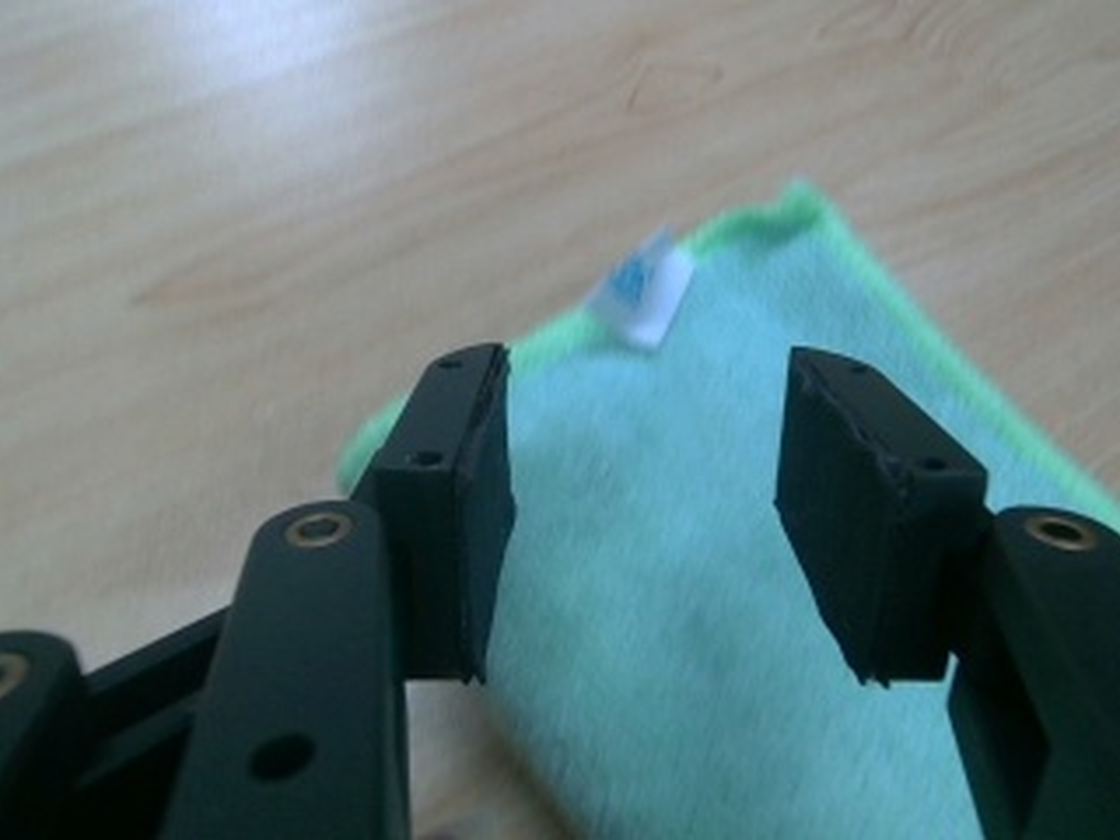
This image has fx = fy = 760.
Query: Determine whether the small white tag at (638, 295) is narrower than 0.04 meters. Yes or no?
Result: Yes
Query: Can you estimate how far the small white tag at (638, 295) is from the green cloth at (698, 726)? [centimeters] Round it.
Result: 9 centimeters
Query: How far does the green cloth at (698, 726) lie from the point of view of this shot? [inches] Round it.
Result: 5 inches
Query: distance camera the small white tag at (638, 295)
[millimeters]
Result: 167 millimeters
